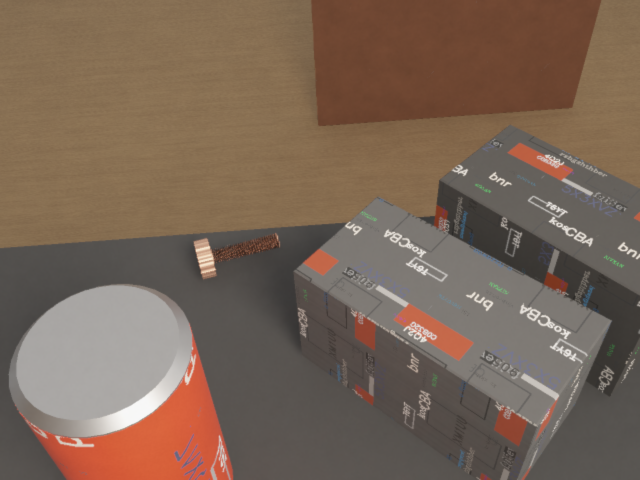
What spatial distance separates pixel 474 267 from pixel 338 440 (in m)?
0.112

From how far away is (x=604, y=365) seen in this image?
1.162 ft

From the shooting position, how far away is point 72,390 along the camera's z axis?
0.787ft

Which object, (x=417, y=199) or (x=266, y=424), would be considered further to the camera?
(x=417, y=199)

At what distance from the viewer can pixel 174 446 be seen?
0.852ft

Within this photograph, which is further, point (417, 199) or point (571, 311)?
point (417, 199)

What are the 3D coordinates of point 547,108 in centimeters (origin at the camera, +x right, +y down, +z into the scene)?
(66.2, -38.2, 202.9)

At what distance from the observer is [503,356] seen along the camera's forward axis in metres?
0.299

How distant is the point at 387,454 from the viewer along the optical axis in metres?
0.349

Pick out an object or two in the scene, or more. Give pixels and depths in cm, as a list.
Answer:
- bolt [230, 253]: 42.8 cm

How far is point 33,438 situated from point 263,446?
0.396ft

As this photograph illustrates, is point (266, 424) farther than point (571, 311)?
Yes

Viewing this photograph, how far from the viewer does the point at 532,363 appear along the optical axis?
296 mm

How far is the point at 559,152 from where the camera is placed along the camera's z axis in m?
0.379

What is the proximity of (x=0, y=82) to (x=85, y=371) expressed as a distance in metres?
2.289

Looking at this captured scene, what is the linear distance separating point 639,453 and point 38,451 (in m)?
0.302

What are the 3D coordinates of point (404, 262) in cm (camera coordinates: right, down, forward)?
(4.1, 1.1, 33.7)

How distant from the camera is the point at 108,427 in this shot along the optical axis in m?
0.233
